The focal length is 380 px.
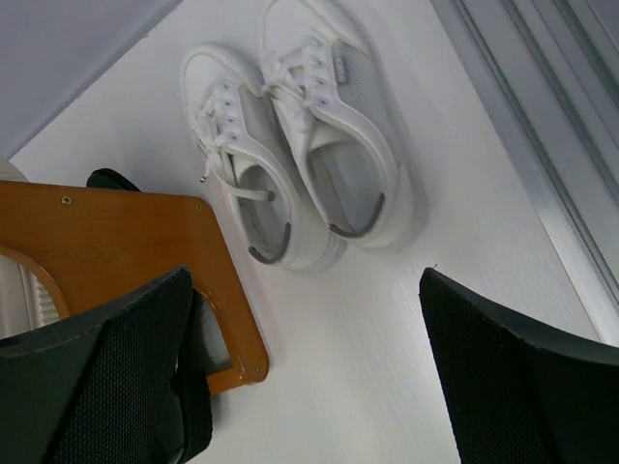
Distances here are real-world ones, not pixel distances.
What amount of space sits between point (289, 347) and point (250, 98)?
23.3cm

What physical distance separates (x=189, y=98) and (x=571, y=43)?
31.6 cm

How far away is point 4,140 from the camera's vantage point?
1.713ft

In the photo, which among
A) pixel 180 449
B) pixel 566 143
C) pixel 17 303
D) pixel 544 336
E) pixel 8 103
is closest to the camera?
pixel 544 336

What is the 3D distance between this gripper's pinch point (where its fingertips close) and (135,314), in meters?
0.07

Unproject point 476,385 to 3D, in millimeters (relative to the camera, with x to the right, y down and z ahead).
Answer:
(44, 41, 100)

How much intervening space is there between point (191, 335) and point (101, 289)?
16.0cm

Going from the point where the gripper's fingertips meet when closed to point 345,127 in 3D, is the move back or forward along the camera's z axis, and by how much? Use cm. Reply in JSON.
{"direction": "forward", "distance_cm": 11.5}

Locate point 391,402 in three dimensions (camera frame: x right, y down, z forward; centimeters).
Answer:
(6.9, 14.8, 32.5)

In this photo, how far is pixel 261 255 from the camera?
11.35 inches

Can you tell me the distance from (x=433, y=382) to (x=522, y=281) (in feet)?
0.35

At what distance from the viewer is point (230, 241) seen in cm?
39.3

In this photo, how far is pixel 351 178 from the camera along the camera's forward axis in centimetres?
30.7

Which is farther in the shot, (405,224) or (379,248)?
(379,248)

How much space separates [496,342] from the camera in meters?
0.09

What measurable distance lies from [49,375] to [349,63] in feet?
0.93

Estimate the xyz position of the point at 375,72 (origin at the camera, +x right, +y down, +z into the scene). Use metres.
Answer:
(0.056, -0.138, 0.328)

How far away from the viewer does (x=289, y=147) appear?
31.3cm

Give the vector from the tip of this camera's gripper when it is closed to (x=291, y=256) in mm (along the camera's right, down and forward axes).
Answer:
(-12, 1, 137)

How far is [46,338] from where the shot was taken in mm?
79

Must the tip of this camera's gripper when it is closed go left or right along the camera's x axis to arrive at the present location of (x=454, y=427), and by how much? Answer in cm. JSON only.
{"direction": "right", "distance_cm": 4.7}

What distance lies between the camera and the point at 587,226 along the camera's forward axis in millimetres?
271

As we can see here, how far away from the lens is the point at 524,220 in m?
0.28

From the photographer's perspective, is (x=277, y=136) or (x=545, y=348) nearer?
(x=545, y=348)

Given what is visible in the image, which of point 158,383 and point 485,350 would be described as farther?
point 158,383

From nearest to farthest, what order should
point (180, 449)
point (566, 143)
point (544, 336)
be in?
point (544, 336) < point (566, 143) < point (180, 449)

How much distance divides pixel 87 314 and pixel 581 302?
1.006 ft
